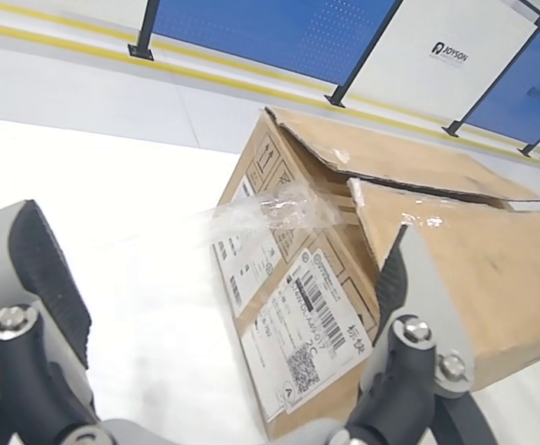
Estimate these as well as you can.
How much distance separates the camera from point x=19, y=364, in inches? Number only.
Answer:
2.5
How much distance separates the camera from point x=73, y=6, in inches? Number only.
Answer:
67.0
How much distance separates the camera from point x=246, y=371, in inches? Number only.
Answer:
13.2
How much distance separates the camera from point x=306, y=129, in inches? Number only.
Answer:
12.5
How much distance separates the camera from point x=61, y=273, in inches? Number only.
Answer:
3.8
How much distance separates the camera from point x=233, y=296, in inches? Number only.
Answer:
14.2
